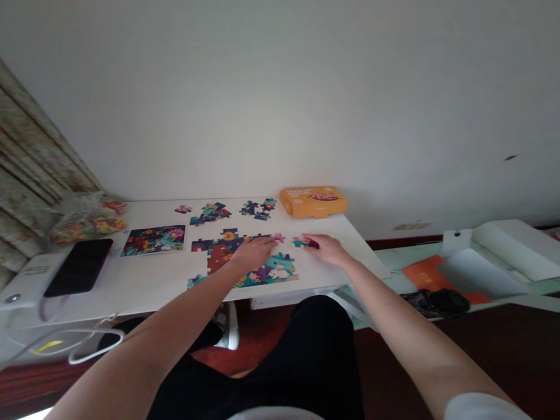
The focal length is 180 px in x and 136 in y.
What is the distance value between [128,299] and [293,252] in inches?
16.21

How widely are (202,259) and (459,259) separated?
869 mm

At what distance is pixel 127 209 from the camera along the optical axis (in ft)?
1.853

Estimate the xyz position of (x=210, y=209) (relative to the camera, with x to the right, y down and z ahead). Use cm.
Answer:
(-25.2, -0.4, 63.2)

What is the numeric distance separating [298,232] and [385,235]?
93.9cm

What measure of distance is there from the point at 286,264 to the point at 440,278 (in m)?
0.635

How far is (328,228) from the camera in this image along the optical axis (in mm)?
630

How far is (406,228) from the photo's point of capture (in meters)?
1.320

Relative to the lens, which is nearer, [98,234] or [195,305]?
[195,305]

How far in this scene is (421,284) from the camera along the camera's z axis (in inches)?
29.71

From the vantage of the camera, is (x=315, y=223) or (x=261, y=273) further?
(x=315, y=223)

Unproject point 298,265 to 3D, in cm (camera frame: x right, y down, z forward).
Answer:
(5.0, 20.2, 50.4)

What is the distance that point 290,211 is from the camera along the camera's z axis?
2.106 feet

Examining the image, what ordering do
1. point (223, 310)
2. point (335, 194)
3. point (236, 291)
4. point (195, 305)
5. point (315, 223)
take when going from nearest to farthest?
point (195, 305) → point (236, 291) → point (315, 223) → point (335, 194) → point (223, 310)

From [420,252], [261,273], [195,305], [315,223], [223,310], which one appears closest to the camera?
[195,305]

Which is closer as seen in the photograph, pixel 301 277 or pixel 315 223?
pixel 301 277

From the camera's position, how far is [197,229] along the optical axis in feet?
1.811

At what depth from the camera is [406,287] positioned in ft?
2.446

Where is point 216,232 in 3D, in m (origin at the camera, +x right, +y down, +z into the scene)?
(-0.201, 0.093, 0.554)

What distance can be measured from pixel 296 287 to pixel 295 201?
1.164 feet

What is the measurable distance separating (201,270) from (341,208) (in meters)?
0.543

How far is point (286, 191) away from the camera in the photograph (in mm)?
703

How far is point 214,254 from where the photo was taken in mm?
490
